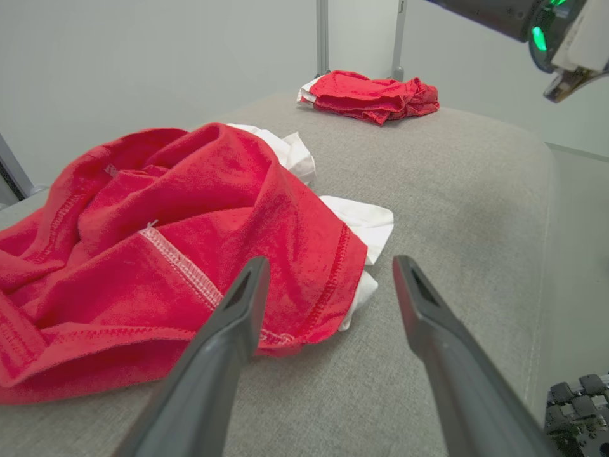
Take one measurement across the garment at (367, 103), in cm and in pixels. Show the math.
Real size ≈ 6.0 cm
Edges: (366, 120), (370, 79)
Size in pixels = sqrt((370 - 366)^2 + (120 - 79)^2) = 41 px
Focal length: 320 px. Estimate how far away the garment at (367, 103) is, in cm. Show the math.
Depth = focal length * real size / size in pixels = 320 * 6.0 / 41 = 46.8 cm
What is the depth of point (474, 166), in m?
0.383
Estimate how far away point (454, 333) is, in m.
0.073
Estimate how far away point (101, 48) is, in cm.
55.9
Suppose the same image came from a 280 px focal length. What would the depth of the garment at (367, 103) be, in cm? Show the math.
Depth = focal length * real size / size in pixels = 280 * 6.0 / 41 = 41.0 cm
